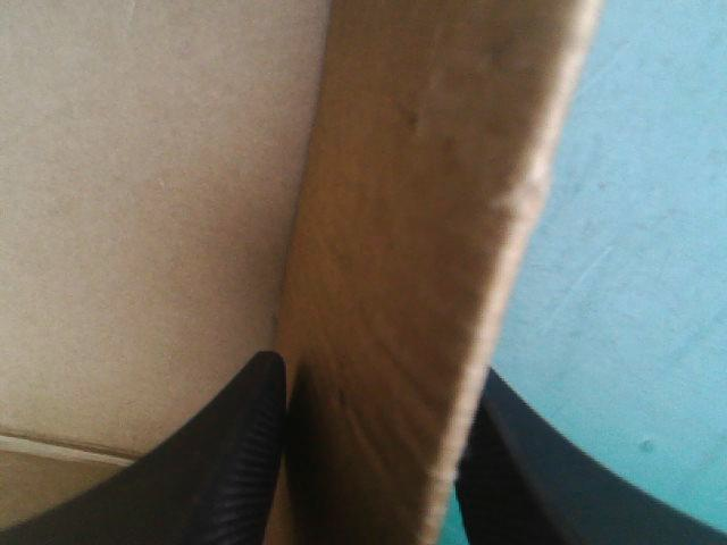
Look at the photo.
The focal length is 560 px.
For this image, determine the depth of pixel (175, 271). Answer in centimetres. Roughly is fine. Approx. 16 cm
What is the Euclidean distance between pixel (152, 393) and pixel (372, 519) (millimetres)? Approx. 102 mm
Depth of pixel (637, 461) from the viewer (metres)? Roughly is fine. Approx. 0.18 m
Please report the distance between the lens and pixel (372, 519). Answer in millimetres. Approx. 87 mm
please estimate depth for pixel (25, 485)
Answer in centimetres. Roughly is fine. Approx. 16 cm
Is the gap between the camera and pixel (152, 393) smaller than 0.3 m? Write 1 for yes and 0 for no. 1
